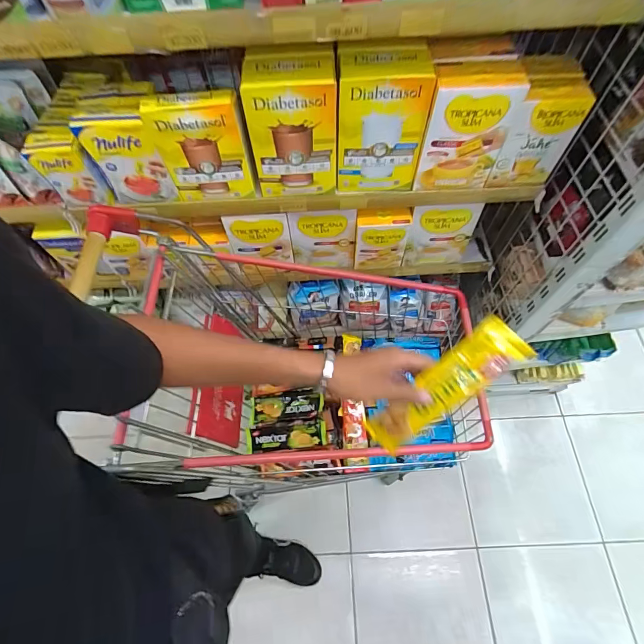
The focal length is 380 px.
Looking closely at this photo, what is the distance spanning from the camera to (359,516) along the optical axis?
47.34 inches

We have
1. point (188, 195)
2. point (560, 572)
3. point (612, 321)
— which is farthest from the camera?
point (560, 572)

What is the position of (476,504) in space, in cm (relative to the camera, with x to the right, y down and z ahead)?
(51.3, 60.5, 126.9)

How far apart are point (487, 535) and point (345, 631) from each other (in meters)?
0.517

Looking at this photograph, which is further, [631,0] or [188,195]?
[188,195]

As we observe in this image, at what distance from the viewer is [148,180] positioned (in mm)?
667

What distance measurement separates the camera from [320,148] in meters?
0.625

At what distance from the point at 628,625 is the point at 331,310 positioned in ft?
3.966

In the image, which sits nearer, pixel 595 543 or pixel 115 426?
pixel 115 426

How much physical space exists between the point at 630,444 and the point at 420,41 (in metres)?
1.449

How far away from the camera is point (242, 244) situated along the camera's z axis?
0.823 metres

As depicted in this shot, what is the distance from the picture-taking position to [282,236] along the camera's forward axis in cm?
81.2

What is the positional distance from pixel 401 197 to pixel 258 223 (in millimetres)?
288

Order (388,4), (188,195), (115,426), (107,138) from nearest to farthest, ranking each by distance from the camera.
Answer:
(388,4), (115,426), (107,138), (188,195)

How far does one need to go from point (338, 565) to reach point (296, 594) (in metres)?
0.147

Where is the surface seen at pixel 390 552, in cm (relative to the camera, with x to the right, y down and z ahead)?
(20.9, 69.9, 116.0)

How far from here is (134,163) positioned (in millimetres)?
636

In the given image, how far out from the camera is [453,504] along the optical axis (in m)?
1.151

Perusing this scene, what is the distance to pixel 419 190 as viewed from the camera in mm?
707

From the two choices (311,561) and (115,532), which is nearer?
(115,532)

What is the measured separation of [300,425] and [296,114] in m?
0.626

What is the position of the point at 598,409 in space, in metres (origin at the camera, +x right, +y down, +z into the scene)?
(1.093, 0.346, 1.514)

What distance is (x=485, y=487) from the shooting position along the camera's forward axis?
1290mm
